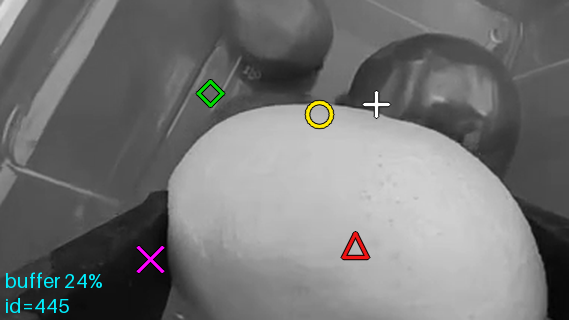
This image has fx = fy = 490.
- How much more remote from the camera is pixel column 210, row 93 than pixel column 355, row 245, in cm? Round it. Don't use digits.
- Sixteen centimetres
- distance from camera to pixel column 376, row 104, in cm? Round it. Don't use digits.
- Eighteen centimetres
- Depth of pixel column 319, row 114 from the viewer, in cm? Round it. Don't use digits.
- Nine centimetres
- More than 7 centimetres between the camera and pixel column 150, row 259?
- Yes
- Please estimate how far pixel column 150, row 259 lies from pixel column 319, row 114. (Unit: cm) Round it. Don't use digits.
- Four centimetres
